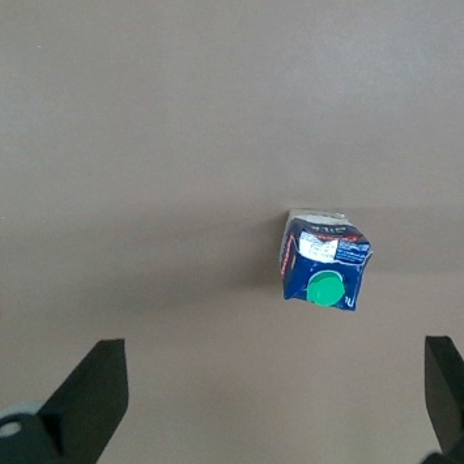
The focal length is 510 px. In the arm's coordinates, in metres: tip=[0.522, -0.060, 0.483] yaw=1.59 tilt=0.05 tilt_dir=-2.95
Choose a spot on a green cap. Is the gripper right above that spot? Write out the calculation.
Green cap: at (324, 290)
Going straight down, the gripper lands at: (300, 183)
Error right in the image ≈ 0.025 m
Error up in the image ≈ -0.073 m
Image right, in the arm's axes = (cos(yaw), sin(yaw)) = (cos(1.59), sin(1.59)) = (-0.019, 1.000)
Image up, in the arm's axes = (-sin(yaw), cos(yaw)) = (-1.000, -0.019)
Move = error right × image right + error up × image up = 0.025 × (-0.019, 1.000) + (-0.073) × (-1.000, -0.019) = (0.073, 0.026) m
Target = tip + move = (0.522, -0.060) + (0.073, 0.026) = (0.595, -0.034) m
Length of the move = √(0.073² + 0.026²) = 0.077 m
Lined up (within 0.02 m)? 0.077 ≥ 0.02, so no
